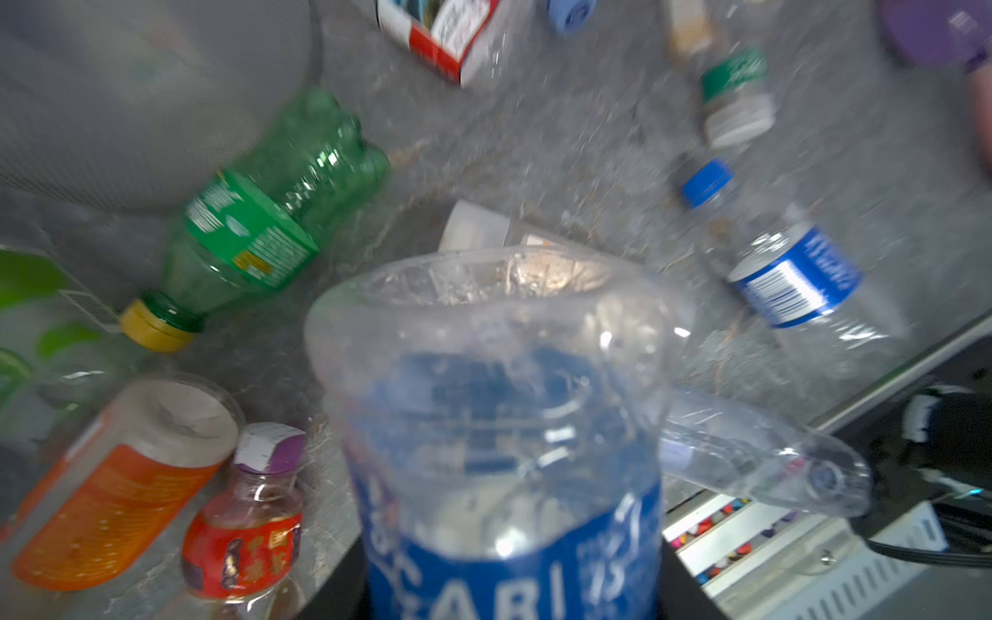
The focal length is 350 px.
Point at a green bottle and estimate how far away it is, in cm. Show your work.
Position in the image: (260, 220)
Edge pixels: (139, 343), (358, 121)
Span in pixels = √((358 - 139)² + (343 - 121)²) = 312 px
Actual span ≈ 16.1 cm
Depth = focal length × actual span / span in pixels = 350 × 16.1 / 312 = 18.1 cm
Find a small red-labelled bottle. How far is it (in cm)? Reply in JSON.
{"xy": [243, 535], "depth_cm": 17.6}
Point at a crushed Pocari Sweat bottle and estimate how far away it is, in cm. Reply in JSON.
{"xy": [842, 330], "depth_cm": 21.4}
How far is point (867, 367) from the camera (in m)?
0.277
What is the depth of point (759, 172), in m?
0.276
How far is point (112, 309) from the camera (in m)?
0.220
